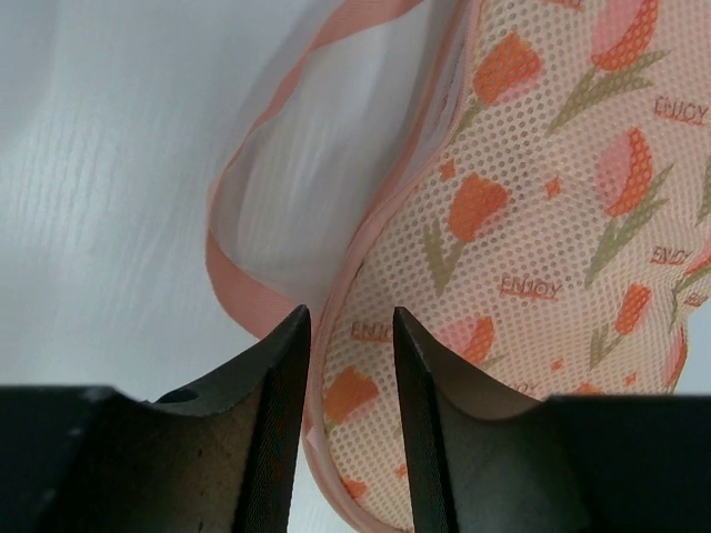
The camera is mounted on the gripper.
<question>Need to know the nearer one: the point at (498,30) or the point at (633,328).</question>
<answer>The point at (498,30), by the look of it.</answer>
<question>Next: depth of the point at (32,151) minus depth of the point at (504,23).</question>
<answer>It's 2.1 centimetres farther away.</answer>
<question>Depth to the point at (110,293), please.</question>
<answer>About 17.8 centimetres from the camera.</answer>
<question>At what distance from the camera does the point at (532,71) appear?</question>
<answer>It's 14.1 centimetres away.</answer>
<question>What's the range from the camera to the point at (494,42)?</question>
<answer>Roughly 13.8 centimetres.</answer>
